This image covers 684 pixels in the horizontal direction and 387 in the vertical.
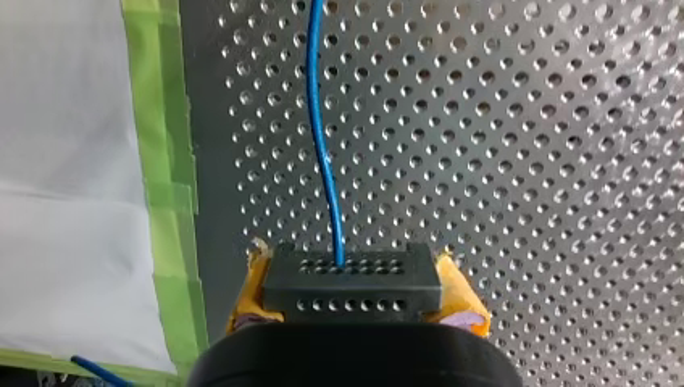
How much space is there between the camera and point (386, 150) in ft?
1.117

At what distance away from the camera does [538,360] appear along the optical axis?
0.410 m

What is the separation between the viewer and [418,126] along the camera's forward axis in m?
0.329

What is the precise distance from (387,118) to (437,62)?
48 mm

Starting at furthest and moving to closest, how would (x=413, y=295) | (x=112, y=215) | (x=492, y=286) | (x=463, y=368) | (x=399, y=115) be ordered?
(x=112, y=215), (x=492, y=286), (x=399, y=115), (x=413, y=295), (x=463, y=368)

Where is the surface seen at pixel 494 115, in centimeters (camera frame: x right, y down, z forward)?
(9.8, -6.0, 31.8)

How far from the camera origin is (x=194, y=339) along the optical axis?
460 mm

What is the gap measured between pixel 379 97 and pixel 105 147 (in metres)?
0.216

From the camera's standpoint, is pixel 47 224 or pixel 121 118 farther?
pixel 47 224

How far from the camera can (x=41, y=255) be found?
0.445m

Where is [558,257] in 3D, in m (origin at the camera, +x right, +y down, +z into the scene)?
(0.160, 0.037, 0.364)

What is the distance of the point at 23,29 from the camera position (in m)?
0.345

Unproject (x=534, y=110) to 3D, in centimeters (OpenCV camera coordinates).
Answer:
(12.2, -6.2, 31.3)

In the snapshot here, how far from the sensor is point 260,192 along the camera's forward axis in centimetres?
37.2

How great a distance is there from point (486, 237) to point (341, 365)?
0.307 metres

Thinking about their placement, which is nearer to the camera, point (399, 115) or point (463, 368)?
point (463, 368)

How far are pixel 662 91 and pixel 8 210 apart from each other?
0.511m

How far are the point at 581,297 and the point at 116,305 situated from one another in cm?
40.3

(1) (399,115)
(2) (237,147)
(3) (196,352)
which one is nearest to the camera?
(1) (399,115)

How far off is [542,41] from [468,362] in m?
0.269

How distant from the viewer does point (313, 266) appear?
0.398 feet

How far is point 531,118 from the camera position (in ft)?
1.035
